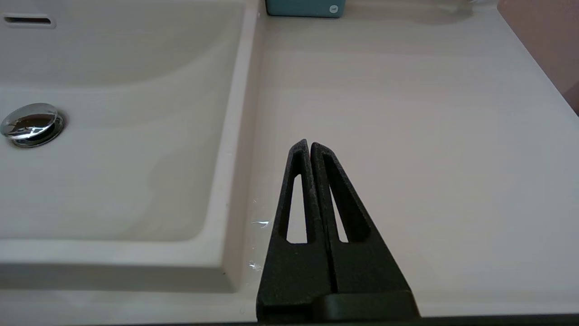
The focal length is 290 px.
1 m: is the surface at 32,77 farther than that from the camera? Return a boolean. false
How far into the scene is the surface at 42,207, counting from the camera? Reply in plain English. Estimated at 0.317 m.
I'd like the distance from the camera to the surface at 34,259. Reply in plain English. Approximately 0.192 m.
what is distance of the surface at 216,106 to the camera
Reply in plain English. It's roughly 0.337 m from the lens.
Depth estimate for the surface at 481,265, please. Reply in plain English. Depth: 0.241 m.
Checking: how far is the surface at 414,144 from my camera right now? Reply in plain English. Approximately 0.309 m.
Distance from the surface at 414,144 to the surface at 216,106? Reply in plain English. It's about 0.224 m.
